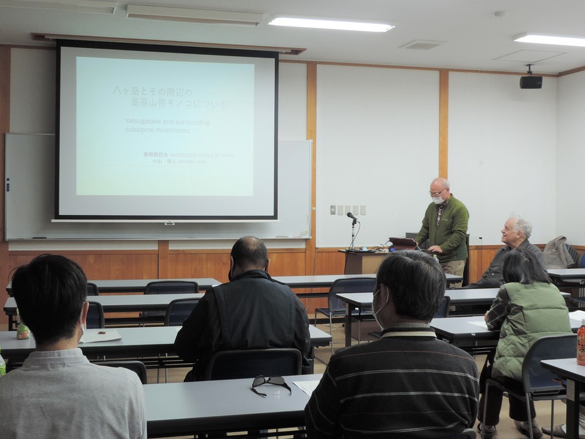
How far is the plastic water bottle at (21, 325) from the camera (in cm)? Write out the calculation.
Endpoints: (19, 313), (19, 339)
True span ≈ 13.8 cm
Span in pixels = 339 - 313 = 26 px
Focal length ≈ 700 px
Depth = focal length · true span / span in pixels = 700 · 13.8 / 26 = 371.5 cm
